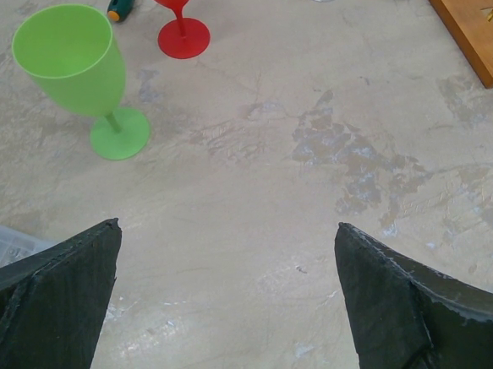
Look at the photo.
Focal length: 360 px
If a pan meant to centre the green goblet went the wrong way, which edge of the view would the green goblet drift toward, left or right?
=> Left.
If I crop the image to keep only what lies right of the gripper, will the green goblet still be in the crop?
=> No.
